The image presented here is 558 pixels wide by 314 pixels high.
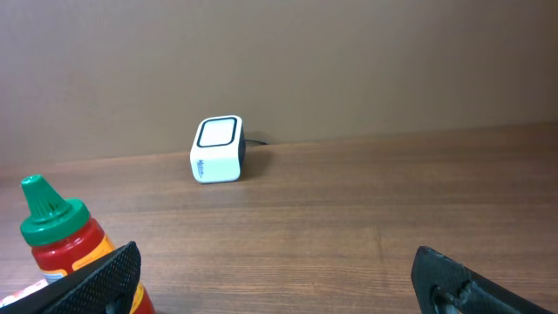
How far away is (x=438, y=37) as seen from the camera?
1.684ft

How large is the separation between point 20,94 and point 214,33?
1.625 feet

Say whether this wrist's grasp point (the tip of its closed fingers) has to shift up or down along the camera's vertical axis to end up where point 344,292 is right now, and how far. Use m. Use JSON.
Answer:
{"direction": "down", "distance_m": 0.103}

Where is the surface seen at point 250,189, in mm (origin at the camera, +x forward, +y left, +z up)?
(483, 44, -57)

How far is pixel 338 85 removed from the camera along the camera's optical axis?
0.570 metres

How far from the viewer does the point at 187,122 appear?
25.26 inches

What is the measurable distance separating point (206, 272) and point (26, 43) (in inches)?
25.27

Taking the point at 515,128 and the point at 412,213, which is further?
the point at 515,128

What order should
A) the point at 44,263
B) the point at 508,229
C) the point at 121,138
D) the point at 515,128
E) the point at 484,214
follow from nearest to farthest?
the point at 44,263, the point at 508,229, the point at 484,214, the point at 515,128, the point at 121,138

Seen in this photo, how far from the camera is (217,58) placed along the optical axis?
0.571 m

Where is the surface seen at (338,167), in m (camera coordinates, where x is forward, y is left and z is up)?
(0.513, -0.113, -0.020)

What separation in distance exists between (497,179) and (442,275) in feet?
1.449

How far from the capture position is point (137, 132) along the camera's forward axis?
0.667 m

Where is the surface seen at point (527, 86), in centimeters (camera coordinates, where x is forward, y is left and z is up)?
(53.5, -47.8, 13.2)

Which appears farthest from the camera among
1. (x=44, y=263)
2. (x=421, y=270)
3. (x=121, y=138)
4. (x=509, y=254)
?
(x=121, y=138)

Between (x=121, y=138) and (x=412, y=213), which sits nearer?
(x=412, y=213)

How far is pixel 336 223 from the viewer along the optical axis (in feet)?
1.245

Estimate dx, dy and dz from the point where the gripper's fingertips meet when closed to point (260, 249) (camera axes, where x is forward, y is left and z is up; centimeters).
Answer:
(25.9, 2.0, -8.3)

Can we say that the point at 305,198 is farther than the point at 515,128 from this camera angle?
No

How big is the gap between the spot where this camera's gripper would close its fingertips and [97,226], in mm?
180

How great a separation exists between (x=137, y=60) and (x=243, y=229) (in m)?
0.437

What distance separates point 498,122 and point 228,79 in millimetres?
559

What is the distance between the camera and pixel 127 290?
0.087 m

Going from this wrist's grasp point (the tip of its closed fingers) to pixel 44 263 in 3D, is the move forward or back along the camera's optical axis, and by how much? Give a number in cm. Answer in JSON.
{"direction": "forward", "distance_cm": 10.0}

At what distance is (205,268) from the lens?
0.338m

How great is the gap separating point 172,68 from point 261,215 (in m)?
0.378

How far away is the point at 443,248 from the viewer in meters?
0.318
